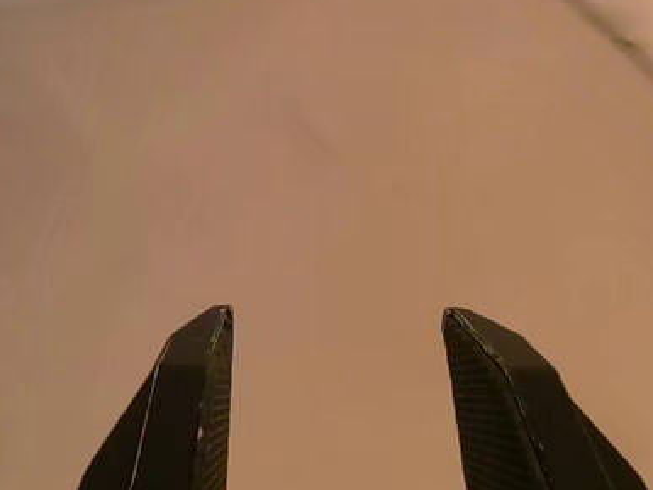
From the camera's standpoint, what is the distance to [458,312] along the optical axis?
0.11m

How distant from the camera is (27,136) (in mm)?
724

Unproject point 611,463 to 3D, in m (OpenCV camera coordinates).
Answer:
(0.031, 0.024, 0.078)

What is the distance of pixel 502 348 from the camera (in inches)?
3.75

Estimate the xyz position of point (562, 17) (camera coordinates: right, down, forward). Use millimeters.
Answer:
(293, -283, 868)

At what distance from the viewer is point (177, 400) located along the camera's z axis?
0.08m

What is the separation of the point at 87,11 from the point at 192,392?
2.975 ft

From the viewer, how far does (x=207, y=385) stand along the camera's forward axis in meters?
0.09

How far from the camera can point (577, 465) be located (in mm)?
76

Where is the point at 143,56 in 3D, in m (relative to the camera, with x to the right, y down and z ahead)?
(-0.215, -0.222, 0.795)

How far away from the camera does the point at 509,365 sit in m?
0.09

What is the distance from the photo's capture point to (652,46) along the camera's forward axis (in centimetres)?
79.8

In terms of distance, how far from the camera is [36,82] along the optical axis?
776 millimetres
